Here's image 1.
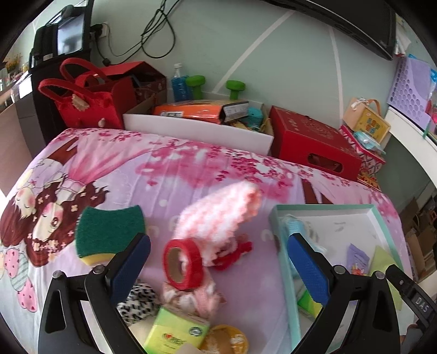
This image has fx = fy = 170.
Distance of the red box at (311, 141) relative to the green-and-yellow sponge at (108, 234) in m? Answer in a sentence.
I'd say 0.509 meters.
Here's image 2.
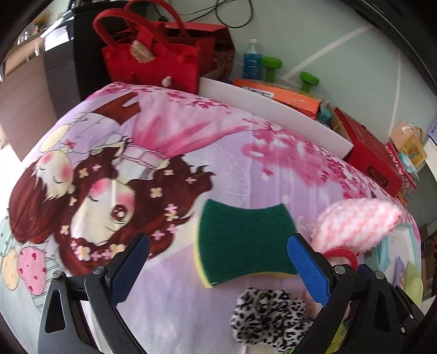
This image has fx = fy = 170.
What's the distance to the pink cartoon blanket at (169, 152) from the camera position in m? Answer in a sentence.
It's 0.214 meters away.
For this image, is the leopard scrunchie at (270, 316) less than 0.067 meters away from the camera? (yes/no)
No
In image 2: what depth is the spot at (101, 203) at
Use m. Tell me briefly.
Somewhere near 0.153 meters.
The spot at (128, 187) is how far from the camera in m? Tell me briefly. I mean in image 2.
Around 0.171 meters.
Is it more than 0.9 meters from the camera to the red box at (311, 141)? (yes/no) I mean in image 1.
No
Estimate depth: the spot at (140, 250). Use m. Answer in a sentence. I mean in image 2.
The spot at (140, 250) sits about 0.089 meters away.
